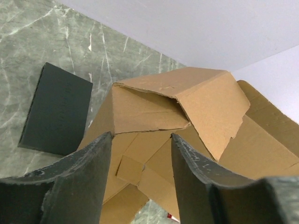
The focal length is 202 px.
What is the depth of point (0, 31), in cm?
35.4
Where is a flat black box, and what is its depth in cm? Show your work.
Location: (57, 110)
Endpoints: (46, 152), (71, 73)
Apparent span = sqrt((71 - 46)**2 + (152 - 73)**2) = 83 px
True span ~ 15.9 cm
Depth = focal length * true span / apparent span = 202 * 15.9 / 83 = 38.7 cm
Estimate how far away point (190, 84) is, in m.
0.21
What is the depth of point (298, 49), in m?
0.74
